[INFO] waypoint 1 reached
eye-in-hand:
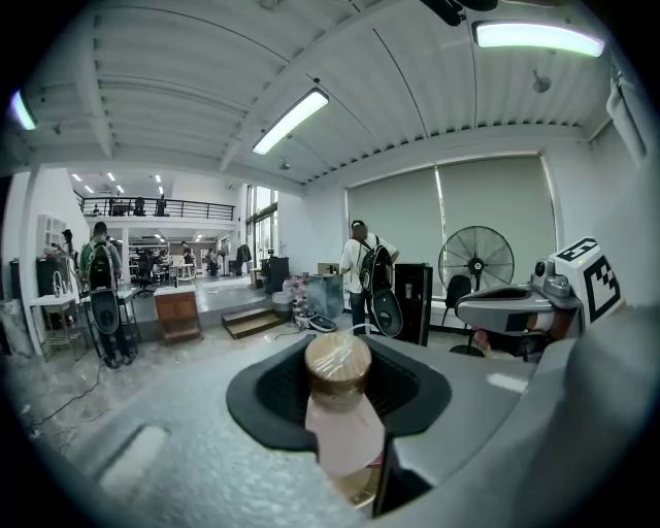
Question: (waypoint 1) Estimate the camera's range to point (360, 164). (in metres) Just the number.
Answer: 2.49

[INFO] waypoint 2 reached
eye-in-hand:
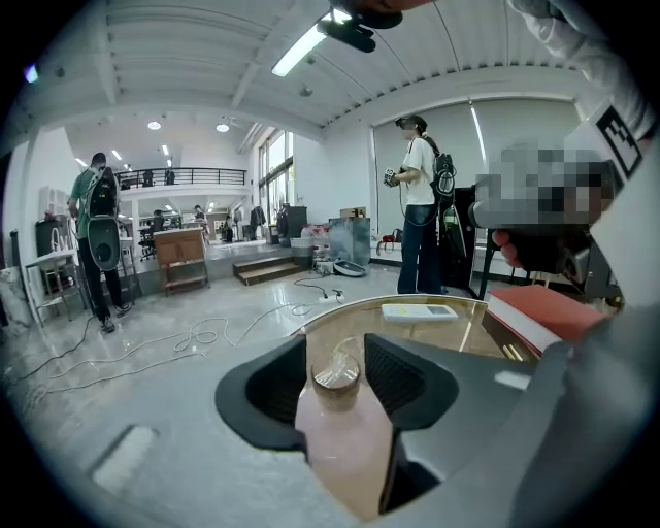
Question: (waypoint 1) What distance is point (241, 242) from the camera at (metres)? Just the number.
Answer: 6.13

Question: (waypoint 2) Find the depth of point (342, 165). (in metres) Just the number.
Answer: 2.72

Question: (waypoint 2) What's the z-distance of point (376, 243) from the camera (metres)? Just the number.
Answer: 2.58

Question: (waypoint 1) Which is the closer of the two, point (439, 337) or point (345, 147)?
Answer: point (439, 337)

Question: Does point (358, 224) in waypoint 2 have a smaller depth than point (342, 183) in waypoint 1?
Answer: yes

